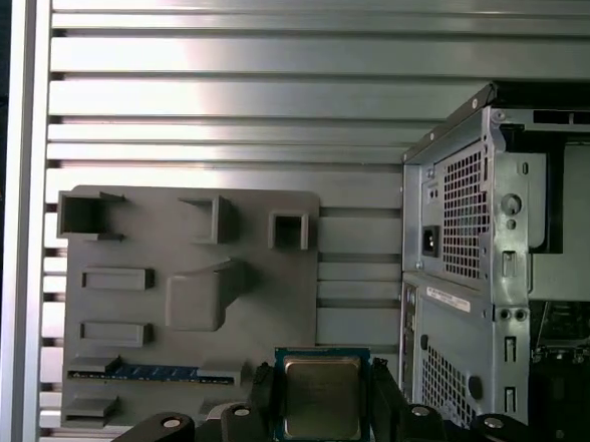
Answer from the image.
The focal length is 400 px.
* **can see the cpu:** yes
